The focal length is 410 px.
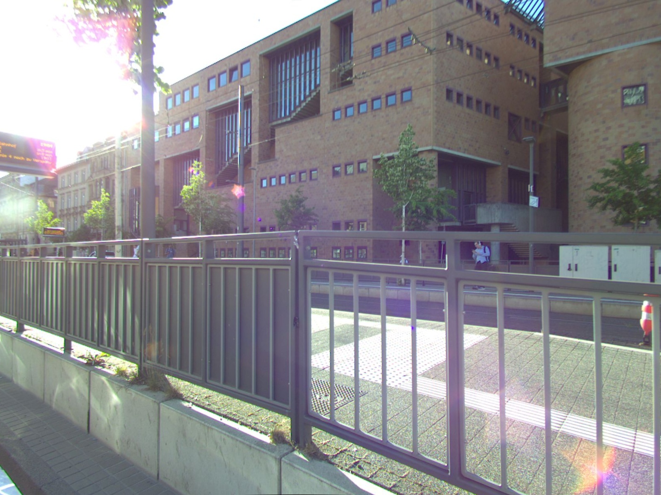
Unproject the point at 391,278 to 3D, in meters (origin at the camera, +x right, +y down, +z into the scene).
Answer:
(2.30, 1.15, 16.02)

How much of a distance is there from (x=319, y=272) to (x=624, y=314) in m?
11.0

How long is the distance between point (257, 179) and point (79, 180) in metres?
42.7

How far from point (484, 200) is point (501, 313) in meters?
25.8

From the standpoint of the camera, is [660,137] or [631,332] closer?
[631,332]

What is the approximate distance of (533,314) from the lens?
9.88 m

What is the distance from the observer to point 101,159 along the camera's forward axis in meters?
58.3

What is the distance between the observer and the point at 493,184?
34.0 m

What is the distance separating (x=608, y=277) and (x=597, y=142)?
17.4 meters

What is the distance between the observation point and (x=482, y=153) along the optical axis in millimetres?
31864

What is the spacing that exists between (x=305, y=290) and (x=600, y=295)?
28.7 feet

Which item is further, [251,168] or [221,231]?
[251,168]

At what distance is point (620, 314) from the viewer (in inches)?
370

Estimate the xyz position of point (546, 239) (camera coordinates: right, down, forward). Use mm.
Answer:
(17002, -617, 34058)

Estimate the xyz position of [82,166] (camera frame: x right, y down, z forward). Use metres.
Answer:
(-39.63, -12.63, 62.96)

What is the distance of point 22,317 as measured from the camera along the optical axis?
432 cm

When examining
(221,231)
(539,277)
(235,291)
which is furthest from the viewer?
(235,291)

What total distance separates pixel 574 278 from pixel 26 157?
14.2 metres

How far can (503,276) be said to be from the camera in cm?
1372

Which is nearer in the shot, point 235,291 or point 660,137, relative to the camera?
point 235,291

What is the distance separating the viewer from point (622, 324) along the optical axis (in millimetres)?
8807

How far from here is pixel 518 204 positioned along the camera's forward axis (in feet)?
103

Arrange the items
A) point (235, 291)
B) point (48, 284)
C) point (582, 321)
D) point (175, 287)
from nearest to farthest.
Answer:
point (48, 284) < point (582, 321) < point (235, 291) < point (175, 287)
